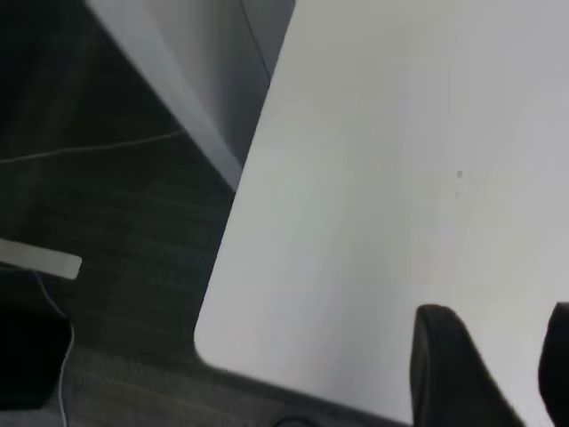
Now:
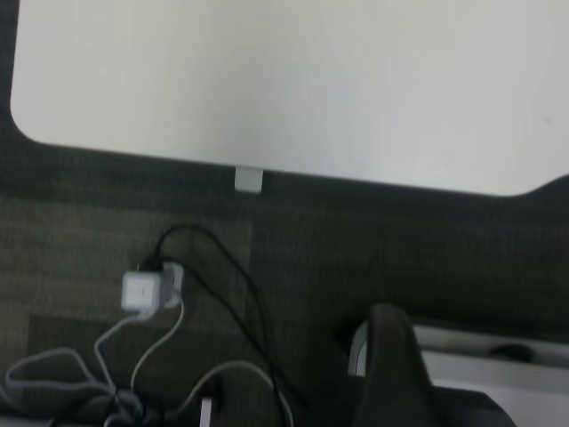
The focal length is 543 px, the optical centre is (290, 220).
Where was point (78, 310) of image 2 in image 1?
out of view
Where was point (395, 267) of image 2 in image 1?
out of view
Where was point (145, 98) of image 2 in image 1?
[303, 337]
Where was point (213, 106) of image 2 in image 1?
[360, 352]
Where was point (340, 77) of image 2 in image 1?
[477, 343]
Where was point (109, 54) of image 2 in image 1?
[280, 298]
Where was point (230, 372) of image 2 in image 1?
out of view
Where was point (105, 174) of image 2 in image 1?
hidden
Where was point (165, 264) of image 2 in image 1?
out of view
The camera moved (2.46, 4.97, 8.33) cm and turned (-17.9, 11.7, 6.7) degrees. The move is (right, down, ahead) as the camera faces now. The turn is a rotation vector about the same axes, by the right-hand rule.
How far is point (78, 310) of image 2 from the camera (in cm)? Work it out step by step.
Match in image 1: out of view, so can't triangulate
Depth by eye ≈ 78.9 cm
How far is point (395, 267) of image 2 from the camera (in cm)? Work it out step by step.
Match in image 1: out of view, so can't triangulate
Depth by eye ≈ 76.2 cm
